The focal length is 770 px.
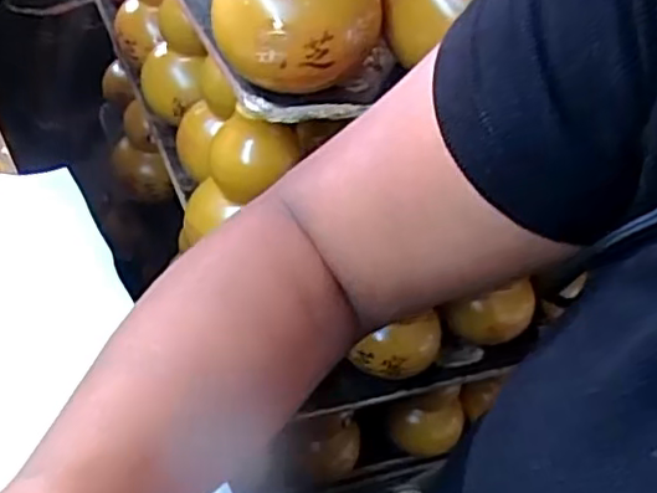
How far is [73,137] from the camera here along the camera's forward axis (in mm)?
1350

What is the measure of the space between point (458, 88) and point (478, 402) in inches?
28.46

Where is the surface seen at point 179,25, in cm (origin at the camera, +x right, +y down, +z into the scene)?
(-13.7, -19.9, 68.3)

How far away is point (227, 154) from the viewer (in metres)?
0.548

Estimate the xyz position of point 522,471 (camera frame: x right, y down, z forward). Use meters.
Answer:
(0.054, 0.066, 0.235)

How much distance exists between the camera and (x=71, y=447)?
0.726 ft

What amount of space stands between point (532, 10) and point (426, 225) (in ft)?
0.243

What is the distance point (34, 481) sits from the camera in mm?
212

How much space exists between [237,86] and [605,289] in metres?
0.314

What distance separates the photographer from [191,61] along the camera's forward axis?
0.709 m

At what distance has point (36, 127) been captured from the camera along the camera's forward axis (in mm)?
1301

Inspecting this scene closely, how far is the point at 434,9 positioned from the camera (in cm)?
48.0

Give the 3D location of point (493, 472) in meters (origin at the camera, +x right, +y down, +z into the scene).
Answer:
(0.049, 0.070, 0.248)

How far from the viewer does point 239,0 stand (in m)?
0.441

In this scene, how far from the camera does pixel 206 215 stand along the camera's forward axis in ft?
1.908
